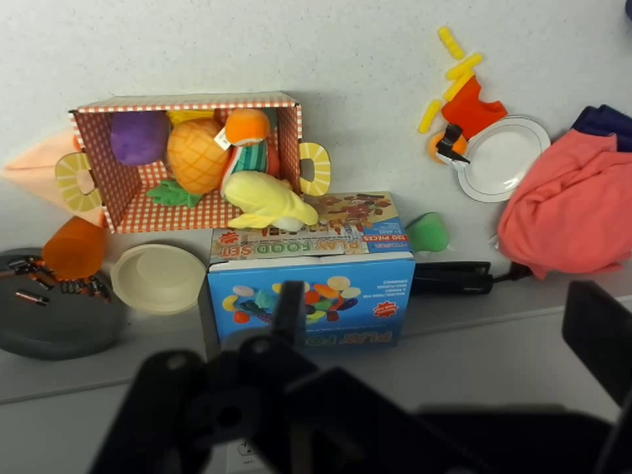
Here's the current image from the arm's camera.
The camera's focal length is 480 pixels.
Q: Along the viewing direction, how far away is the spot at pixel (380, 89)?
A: ~0.682 meters
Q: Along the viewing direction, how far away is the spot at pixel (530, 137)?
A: ~0.741 meters
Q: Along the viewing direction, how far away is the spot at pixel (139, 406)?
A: ~0.096 meters
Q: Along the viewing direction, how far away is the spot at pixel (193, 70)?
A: ~0.645 meters
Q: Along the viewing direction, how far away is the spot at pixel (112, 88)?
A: ~0.650 meters
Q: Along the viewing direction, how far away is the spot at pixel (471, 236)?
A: ~0.858 meters
